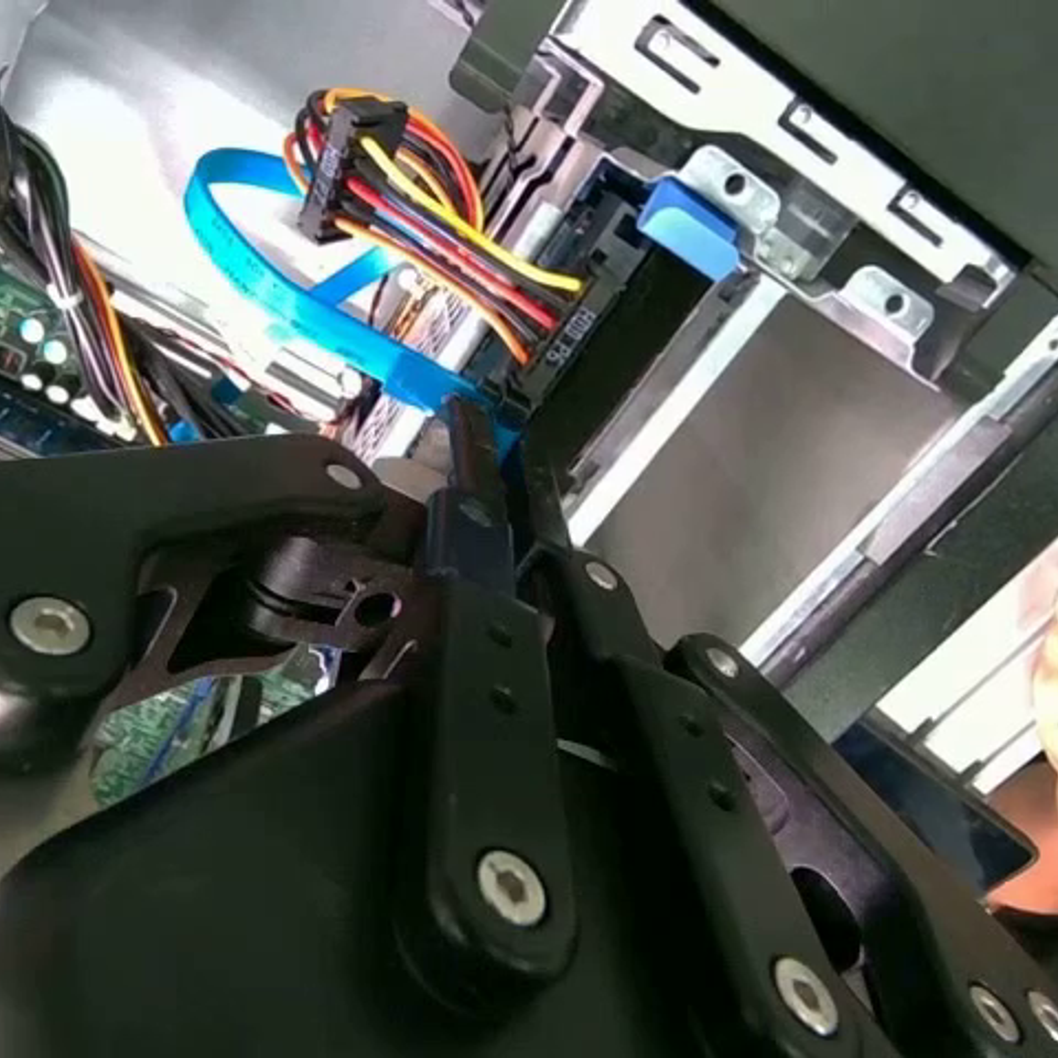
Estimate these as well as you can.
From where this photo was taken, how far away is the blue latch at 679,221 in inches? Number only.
5.4
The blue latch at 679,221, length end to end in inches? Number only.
0.7
